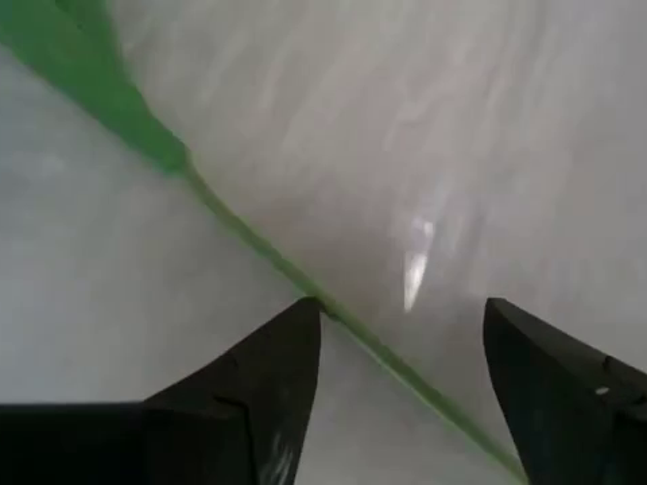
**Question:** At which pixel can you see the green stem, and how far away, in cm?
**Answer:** column 251, row 243, 12.7 cm

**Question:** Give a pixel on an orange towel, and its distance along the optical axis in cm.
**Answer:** The camera can't see the orange towel from here.

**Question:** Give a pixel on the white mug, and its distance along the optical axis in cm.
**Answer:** The camera can't see the white mug from here.

